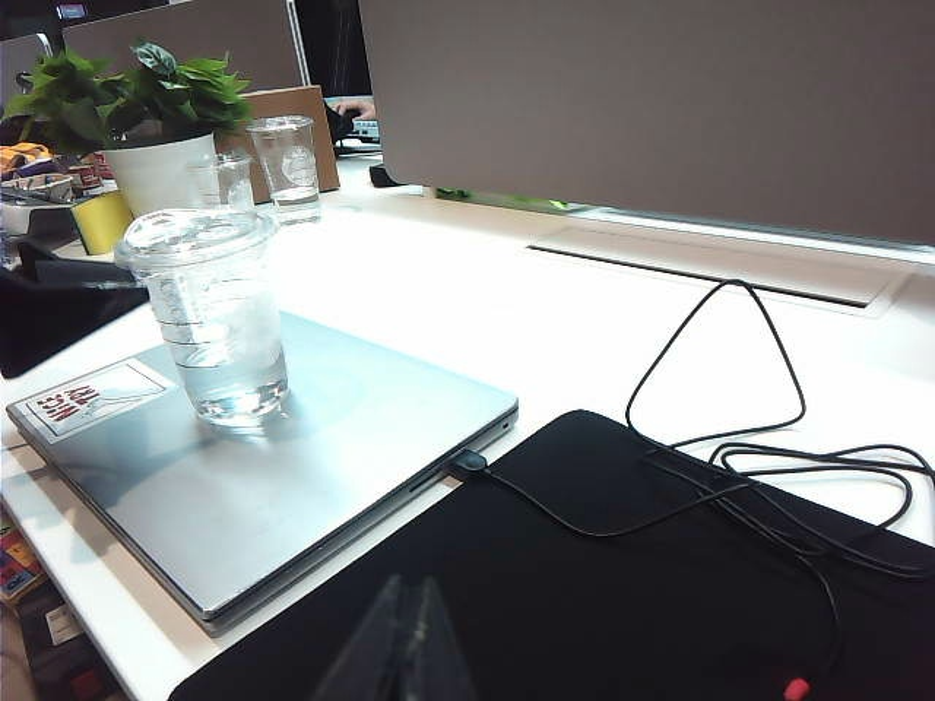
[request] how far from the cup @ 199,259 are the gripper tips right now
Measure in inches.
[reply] 13.0 in.
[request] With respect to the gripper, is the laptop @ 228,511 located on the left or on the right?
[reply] Left.
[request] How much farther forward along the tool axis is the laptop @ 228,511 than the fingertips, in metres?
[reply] 0.200 m.
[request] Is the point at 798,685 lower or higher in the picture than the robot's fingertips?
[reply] Lower.
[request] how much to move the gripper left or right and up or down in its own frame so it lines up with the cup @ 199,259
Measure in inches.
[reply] Left 6.1 in, then down 2.9 in.
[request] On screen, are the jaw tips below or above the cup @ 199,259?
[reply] Below.
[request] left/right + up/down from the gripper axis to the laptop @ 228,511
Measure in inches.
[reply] Left 5.2 in, then down 7.3 in.
